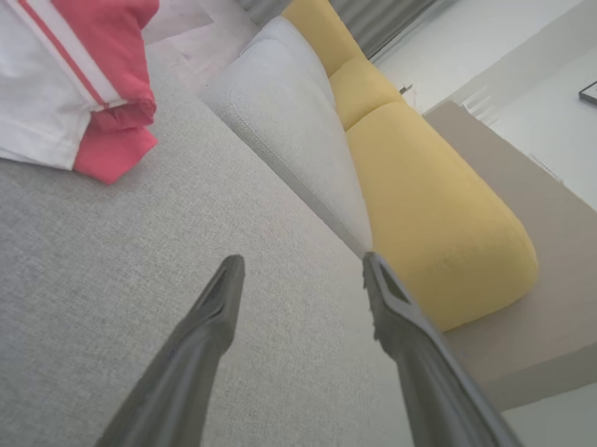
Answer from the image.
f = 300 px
| point column 275, row 184 distance from viewpoint | 44.5 centimeters. |
| point column 540, row 197 depth estimate | 100.3 centimeters. |
| distance camera to point column 274, row 158 | 62.9 centimeters. |
| depth reading for point column 584, row 220 | 86.0 centimeters. |
| point column 196, row 228 or point column 392, row 30 farther away | Point column 392, row 30. |
| Distance (point column 540, row 197, point column 274, row 158) | 94.7 centimeters. |
| point-to-point distance point column 392, row 30–point column 584, row 220 | 319.0 centimeters. |
